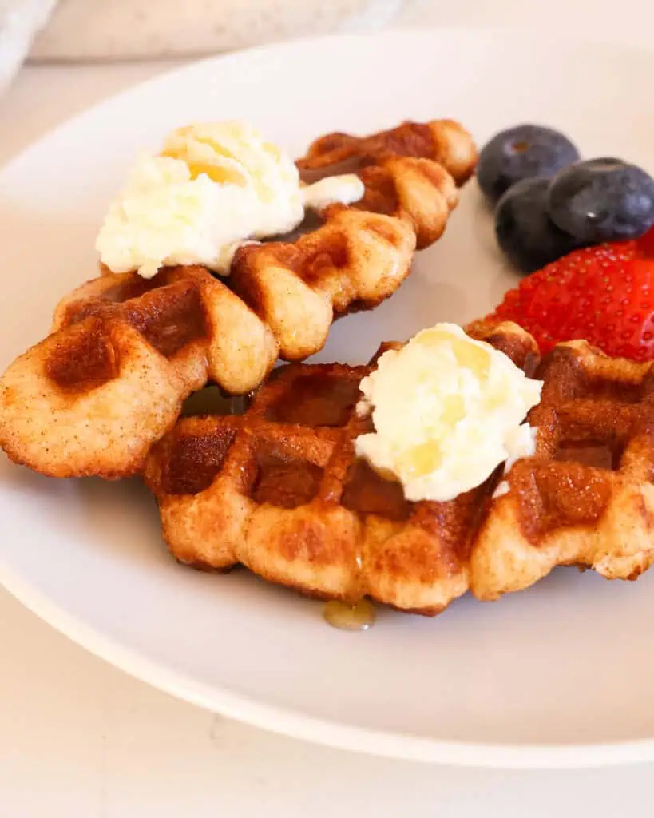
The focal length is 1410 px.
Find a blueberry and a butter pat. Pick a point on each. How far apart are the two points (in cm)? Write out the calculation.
Blueberry: pixel (521, 157), depth ≈ 25.9 cm
Butter pat: pixel (208, 200), depth ≈ 20.4 cm
Difference across the image ≈ 5.5 cm
Depth difference = 25.9 - 20.4 = 5.5 cm
Straight-line distance = √(difference across the image² + depth difference²) = √(5.5² + 5.5²) = 7.8 cm
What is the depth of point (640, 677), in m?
0.173
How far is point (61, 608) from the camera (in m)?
0.175
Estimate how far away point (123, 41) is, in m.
0.325
